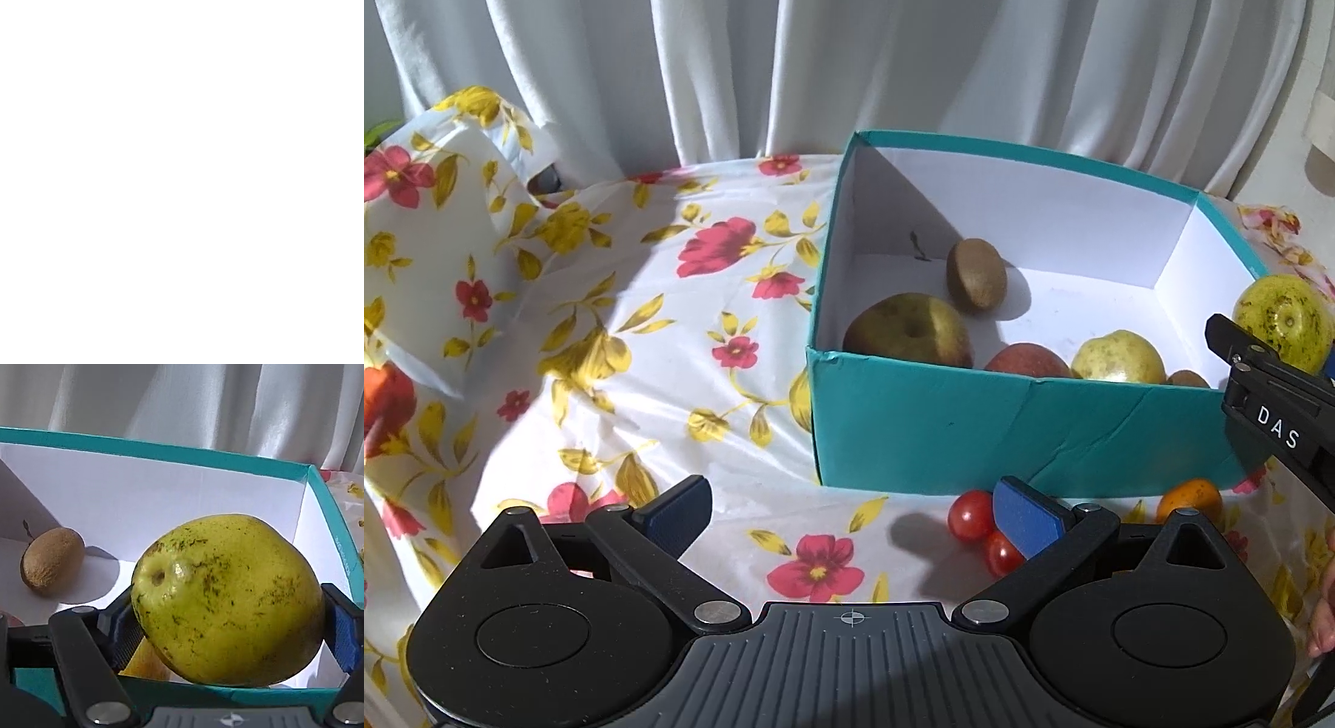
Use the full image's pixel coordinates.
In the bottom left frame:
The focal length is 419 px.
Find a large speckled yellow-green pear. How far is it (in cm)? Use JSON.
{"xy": [229, 598], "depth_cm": 9.7}
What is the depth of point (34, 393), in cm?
45.5
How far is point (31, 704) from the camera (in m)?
0.054
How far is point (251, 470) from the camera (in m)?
0.307
